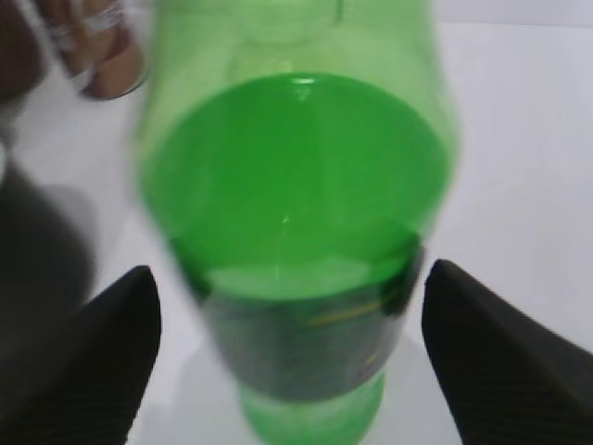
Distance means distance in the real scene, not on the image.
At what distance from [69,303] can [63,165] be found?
0.329ft

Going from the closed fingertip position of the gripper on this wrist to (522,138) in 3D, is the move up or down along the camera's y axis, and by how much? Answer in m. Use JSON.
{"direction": "up", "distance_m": 0.066}

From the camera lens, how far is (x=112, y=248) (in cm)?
24.3

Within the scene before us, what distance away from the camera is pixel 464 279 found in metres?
0.106

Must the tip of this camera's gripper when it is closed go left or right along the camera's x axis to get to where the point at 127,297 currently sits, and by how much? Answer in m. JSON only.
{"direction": "left", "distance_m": 0.036}

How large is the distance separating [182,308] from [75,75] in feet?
0.595

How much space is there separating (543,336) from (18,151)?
31.3 centimetres

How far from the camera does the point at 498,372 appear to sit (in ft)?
0.272

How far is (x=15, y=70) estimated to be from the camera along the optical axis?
32.6 centimetres

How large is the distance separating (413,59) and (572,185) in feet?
0.441

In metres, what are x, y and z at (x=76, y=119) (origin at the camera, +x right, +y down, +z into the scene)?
(-0.148, -0.057, 0.304)

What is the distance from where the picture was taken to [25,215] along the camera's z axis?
18.8 cm

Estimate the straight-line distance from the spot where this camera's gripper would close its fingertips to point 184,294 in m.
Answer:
0.120

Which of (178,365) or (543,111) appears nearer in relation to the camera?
(178,365)

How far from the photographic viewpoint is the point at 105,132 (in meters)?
0.295

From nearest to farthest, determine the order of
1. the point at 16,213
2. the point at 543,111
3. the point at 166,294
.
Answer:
the point at 16,213 → the point at 166,294 → the point at 543,111

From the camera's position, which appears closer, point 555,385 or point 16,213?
point 555,385

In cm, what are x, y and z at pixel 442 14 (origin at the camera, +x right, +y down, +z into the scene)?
(11.0, -14.6, 35.1)

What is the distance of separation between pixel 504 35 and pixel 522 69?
37 mm

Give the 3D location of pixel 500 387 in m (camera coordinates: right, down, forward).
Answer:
(0.036, 0.033, 0.082)

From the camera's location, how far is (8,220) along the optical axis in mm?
178

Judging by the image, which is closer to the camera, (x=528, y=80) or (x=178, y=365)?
(x=178, y=365)

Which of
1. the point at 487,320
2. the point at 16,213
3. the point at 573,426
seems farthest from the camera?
the point at 16,213

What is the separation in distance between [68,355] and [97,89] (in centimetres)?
27.1

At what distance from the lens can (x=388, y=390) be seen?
195 mm

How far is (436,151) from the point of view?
27.2 centimetres

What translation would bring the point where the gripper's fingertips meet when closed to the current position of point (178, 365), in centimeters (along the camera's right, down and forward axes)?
(-5.3, 4.6, 8.4)
